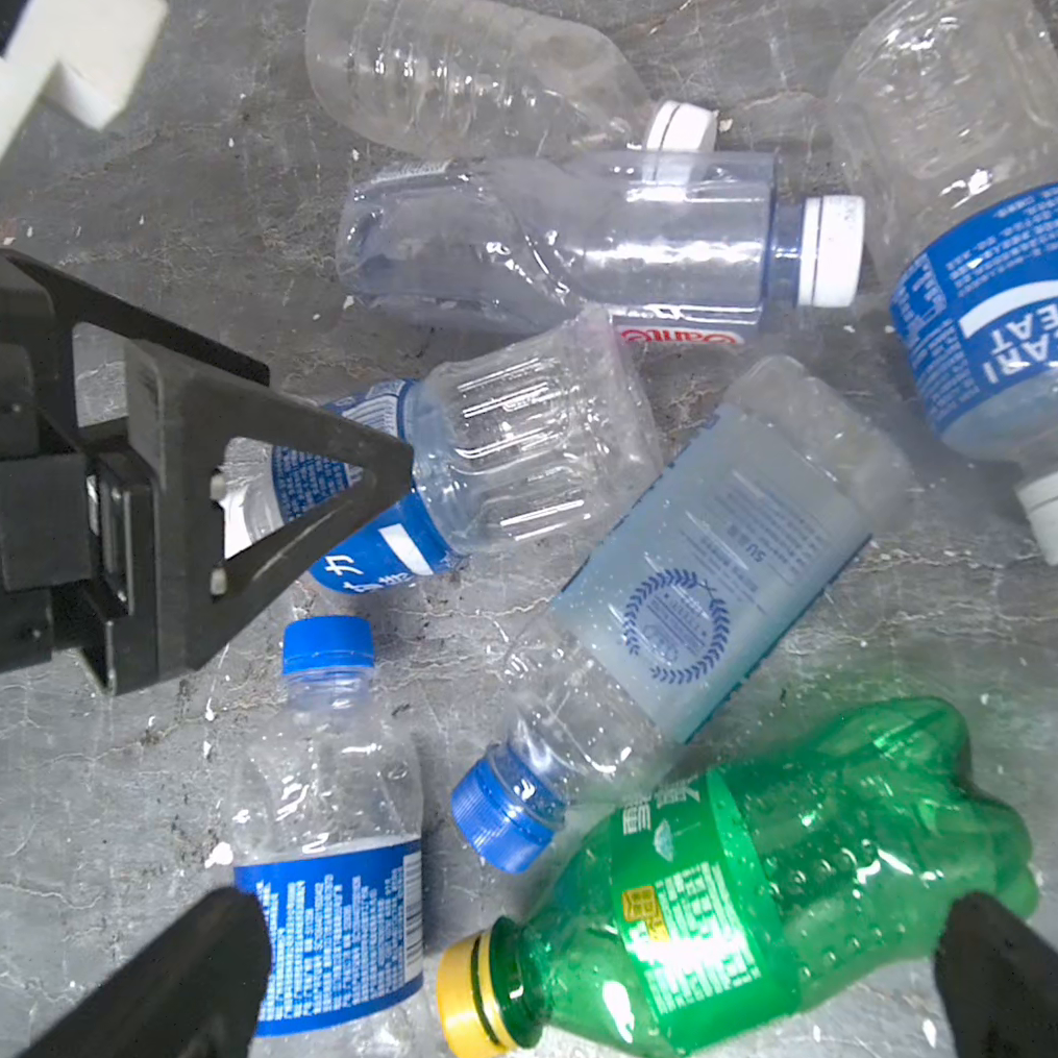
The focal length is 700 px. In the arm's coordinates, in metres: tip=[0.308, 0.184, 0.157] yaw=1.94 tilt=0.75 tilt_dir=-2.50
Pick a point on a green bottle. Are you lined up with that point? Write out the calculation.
Green bottle: pixel (752, 892)
Spot straight below the gripper: (684, 818)
Error right in the image ≈ 0.017 m
Error up in the image ≈ -0.014 m
Image right, in the arm's axes = (cos(yaw), sin(yaw)) = (cos(1.94), sin(1.94)) = (-0.361, 0.933)
Image up, in the arm's axes = (-sin(yaw), cos(yaw)) = (-0.933, -0.361)
Move = error right · image right + error up · image up = 0.017 · (-0.361, 0.933) + (-0.014) · (-0.933, -0.361) = (0.007, 0.021) m
Goal = tip + move = (0.308, 0.184) + (0.007, 0.021) = (0.315, 0.205) m
Length of the move = √(0.007² + 0.021²) = 0.022 m
Lined up (within 0.02 m)? 0.022 ≥ 0.02, so no
